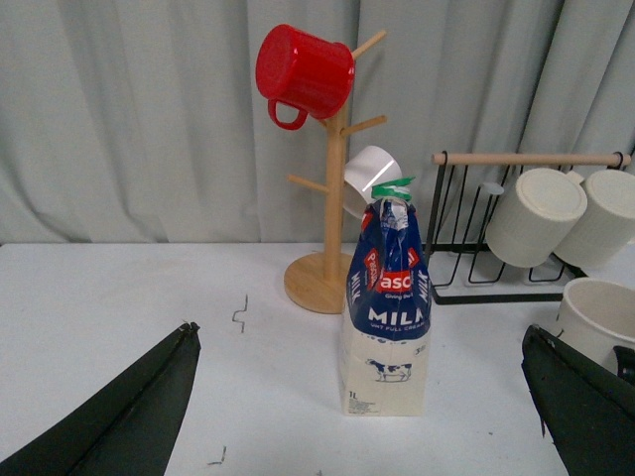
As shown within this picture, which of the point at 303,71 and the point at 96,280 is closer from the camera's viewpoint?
the point at 303,71

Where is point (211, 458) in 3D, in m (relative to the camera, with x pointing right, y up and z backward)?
(-0.090, -0.182, -0.334)

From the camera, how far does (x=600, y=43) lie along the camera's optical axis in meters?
0.451

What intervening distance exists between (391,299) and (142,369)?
0.722 ft

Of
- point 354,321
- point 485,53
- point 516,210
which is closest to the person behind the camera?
point 354,321

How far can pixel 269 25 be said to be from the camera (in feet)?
1.405

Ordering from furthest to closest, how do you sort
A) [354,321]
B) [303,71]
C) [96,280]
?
[96,280], [303,71], [354,321]

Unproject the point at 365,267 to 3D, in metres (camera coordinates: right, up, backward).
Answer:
(0.038, -0.018, -0.314)

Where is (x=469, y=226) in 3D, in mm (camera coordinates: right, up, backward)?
(231, 27, -600)

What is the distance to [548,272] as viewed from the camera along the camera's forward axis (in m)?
0.552

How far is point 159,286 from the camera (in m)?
0.532

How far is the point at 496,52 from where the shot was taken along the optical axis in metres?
0.465

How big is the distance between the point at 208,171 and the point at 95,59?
0.179m

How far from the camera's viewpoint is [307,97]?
36.3cm

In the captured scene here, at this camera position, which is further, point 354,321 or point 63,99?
point 63,99

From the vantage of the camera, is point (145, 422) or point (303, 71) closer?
point (145, 422)

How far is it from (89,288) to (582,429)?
22.52 inches

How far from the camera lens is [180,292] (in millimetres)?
522

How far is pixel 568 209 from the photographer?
0.412m

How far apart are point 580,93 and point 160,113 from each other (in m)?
0.523

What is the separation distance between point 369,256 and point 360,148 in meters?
0.252

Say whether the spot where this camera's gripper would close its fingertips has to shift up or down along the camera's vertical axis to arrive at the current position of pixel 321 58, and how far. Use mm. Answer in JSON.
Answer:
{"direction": "up", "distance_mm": 188}

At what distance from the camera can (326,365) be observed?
0.422 meters

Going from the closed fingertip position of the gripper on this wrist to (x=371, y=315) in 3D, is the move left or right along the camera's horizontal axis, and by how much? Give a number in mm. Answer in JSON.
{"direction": "right", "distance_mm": 31}

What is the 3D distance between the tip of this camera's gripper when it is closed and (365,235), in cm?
22.8

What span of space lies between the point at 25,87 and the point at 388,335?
0.496 metres

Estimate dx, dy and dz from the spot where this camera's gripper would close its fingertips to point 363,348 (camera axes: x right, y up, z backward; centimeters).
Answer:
(2.8, -6.2, -21.4)
